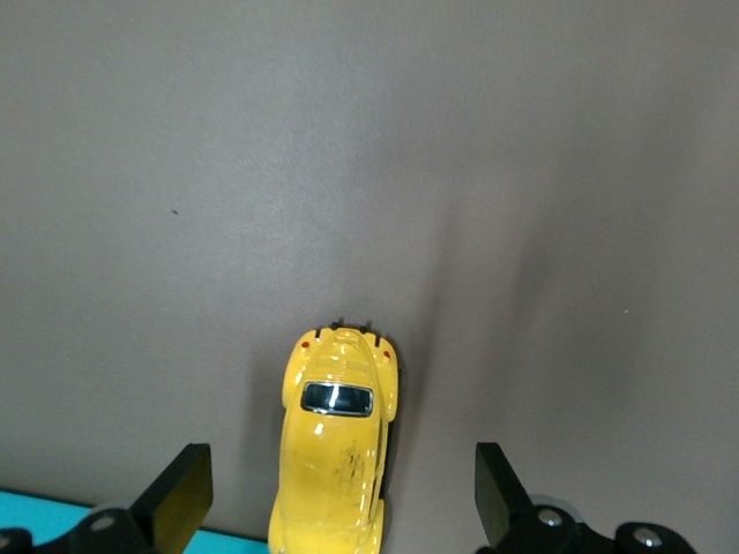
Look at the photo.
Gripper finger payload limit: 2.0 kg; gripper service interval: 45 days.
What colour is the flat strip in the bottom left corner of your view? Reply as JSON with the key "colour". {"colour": "turquoise"}
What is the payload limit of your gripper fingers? The payload limit of my gripper fingers is 2.0 kg.
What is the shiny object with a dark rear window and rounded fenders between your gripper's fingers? It is a toy car.
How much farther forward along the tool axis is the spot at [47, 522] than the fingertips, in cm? 2.4
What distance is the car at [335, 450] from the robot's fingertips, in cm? 0.5
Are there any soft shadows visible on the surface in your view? Yes, soft shadows fall across the grey surface.
